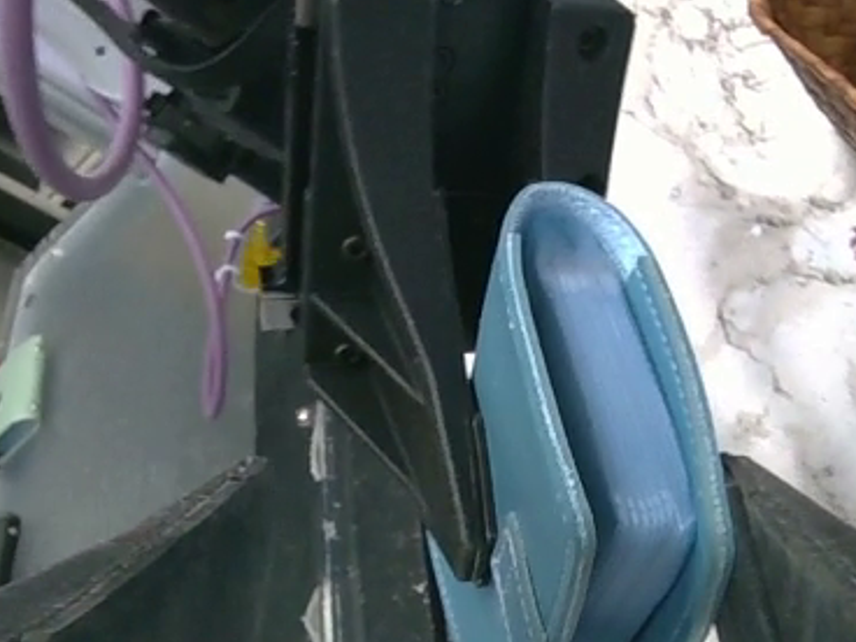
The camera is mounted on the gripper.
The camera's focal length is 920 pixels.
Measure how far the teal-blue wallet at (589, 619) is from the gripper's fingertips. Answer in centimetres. Estimated at 2.8 centimetres.
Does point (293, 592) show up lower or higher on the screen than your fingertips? In the photo, point (293, 592) appears lower than the fingertips.
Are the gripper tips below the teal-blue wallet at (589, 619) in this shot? No.
